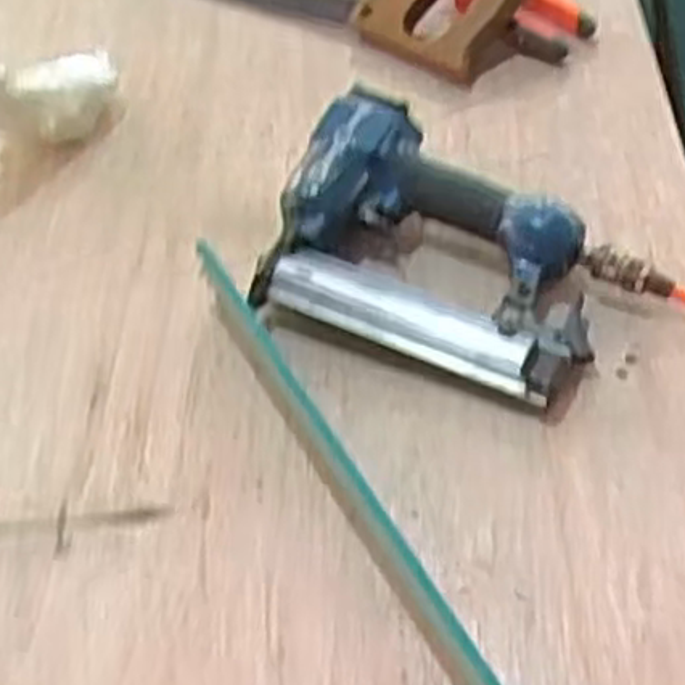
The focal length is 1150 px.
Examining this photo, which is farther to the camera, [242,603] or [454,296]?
[454,296]

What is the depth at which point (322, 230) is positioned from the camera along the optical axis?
0.736m

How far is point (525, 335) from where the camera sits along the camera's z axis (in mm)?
667

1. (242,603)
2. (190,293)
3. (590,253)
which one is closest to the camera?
(242,603)

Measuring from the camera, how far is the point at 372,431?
26.99 inches

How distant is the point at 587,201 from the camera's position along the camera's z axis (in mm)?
750

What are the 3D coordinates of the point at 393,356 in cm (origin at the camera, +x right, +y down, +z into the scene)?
(3.1, 0.8, 69.2)

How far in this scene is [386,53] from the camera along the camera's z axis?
2.836ft

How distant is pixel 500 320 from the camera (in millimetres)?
680

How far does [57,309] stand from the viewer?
78.2 cm

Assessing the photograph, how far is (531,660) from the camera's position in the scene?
1.903 feet

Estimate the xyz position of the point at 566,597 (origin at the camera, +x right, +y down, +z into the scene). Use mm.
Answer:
(116, 132, 595)

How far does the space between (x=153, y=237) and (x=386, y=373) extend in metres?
0.219

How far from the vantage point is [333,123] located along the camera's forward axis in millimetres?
762

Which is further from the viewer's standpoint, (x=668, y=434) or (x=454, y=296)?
(x=454, y=296)

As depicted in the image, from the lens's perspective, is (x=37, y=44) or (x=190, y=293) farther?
(x=37, y=44)

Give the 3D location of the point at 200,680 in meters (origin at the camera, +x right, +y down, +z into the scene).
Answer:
(-0.071, 0.172, 0.602)

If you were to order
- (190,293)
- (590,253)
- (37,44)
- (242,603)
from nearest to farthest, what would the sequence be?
(242,603), (590,253), (190,293), (37,44)

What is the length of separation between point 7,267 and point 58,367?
0.356 feet

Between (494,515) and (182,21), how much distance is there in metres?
0.540

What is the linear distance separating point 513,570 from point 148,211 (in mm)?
387

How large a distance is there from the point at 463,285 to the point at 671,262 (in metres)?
0.134

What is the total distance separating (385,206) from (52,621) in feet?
1.033
